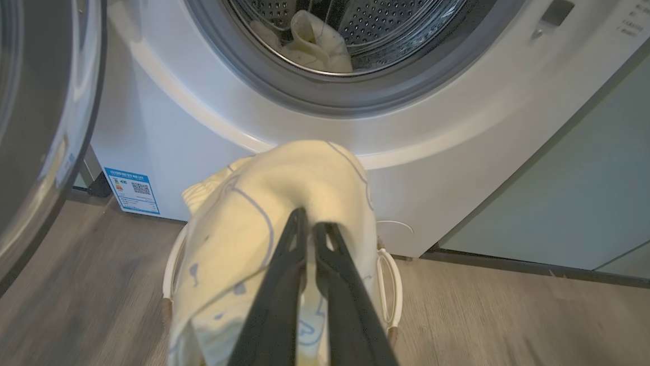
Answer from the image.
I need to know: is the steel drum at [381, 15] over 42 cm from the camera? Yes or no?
Yes.
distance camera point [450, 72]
Roughly 30.4 cm.
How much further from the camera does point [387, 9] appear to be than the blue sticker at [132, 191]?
About 12.9 cm further away.
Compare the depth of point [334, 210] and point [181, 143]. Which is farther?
That would be point [181, 143].
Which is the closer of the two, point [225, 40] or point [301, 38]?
Pretty sure it's point [225, 40].
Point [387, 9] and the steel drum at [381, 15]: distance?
That's roughly 1.8 cm.
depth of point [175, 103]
31.7 cm from the camera.
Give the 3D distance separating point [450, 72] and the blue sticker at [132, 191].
It comes to 50.4 cm.
